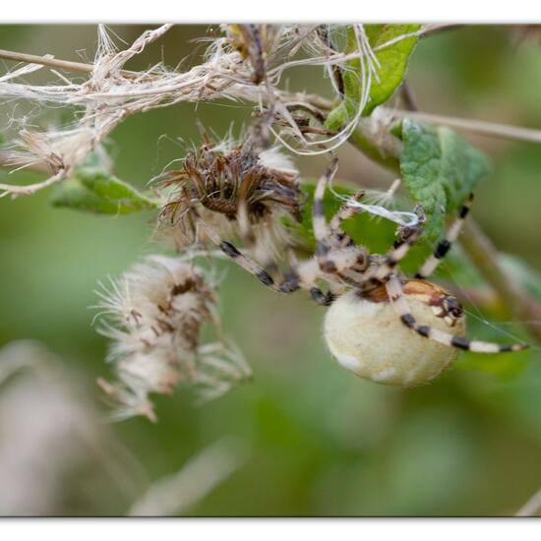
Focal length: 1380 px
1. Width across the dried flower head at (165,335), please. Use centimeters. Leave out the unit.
1.3
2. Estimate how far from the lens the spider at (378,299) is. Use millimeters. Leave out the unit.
118
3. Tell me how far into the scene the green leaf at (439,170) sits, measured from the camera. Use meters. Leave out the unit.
0.121
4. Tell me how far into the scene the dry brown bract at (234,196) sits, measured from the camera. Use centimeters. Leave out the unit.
11.7
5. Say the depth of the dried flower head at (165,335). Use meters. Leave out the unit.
0.133
